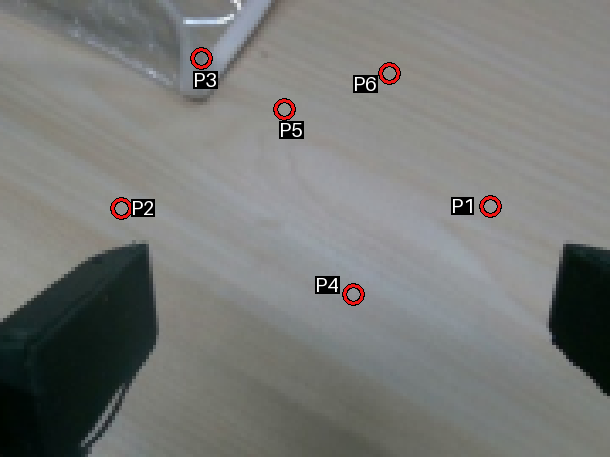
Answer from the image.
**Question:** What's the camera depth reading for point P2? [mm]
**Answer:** 154 millimetres

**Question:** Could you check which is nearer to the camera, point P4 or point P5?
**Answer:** point P4

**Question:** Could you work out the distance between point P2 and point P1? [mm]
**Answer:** 147 millimetres

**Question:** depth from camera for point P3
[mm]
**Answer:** 189 millimetres

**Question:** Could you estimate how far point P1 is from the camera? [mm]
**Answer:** 172 millimetres

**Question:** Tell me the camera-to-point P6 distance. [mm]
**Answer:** 200 millimetres

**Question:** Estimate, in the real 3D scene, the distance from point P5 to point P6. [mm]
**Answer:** 58 millimetres

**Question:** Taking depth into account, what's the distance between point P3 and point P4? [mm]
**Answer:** 127 millimetres

